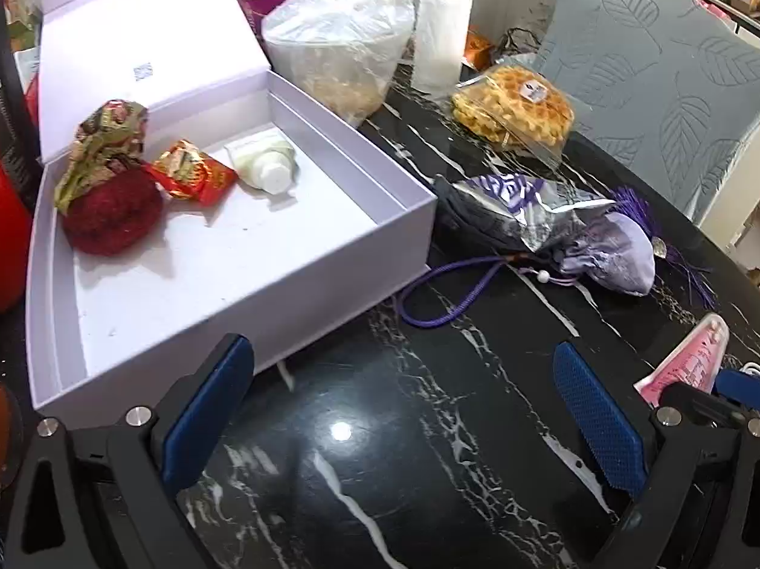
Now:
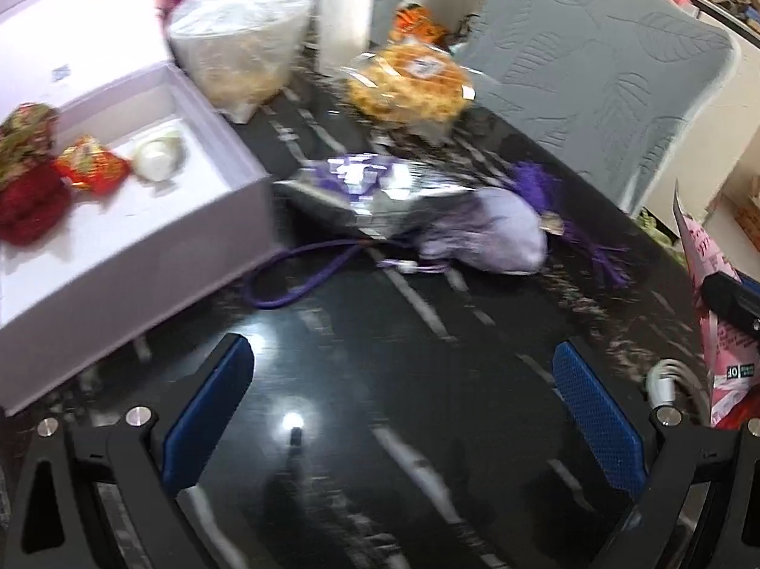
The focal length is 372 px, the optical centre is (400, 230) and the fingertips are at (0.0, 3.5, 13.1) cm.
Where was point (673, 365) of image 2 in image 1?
[753, 367]
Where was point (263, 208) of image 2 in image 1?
[429, 227]
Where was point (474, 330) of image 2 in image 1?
[609, 344]
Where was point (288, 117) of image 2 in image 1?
[394, 133]
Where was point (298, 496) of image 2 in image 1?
[482, 507]
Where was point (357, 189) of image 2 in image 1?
[510, 203]
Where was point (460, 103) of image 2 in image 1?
[566, 128]
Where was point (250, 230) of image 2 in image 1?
[412, 249]
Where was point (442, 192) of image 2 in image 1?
[590, 204]
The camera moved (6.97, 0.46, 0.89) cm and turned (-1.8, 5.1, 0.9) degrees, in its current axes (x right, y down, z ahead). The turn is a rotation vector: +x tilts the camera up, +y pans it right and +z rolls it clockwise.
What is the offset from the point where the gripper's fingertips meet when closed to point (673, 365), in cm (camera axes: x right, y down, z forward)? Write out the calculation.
Match in image 1: (753, 367)
Lens distortion: too large to triangulate
Estimated depth ≈ 17.9 cm
Right of the camera ≈ 17.6 cm
Down from the camera ≈ 8.7 cm
Offset = (right, down, depth) − fingertips = (17.6, 8.7, 17.9) − (0.0, 3.5, 13.1) = (17.6, 5.2, 4.8) cm
Between the fingers? no
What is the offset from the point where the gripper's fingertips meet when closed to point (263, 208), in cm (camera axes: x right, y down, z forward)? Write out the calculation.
Match in image 1: (429, 227)
Lens distortion: small
Without the rotation = (429, 227) rotated by (1.8, -5.1, -0.9) degrees = (396, 215)
Disparity in x = 396 − 263 = 133 px
Pixels from centre = 396 − 400 = -4 px
Depth = (focal length × move right − pixels from centre × move ahead) / disparity = (372 × 6.97 − (-4) × 0.89) / 133 = (2592.84 − (-3.56)) / 133 = 2596.4 / 133 = 19.5 cm
Right of the camera ≈ -7.6 cm
Down from the camera ≈ -1.2 cm
Offset = (right, down, depth) − fingertips = (-7.6, -1.2, 19.5) − (0.0, 3.5, 13.1) = (-7.6, -4.7, 6.4) cm
Between the fingers? no
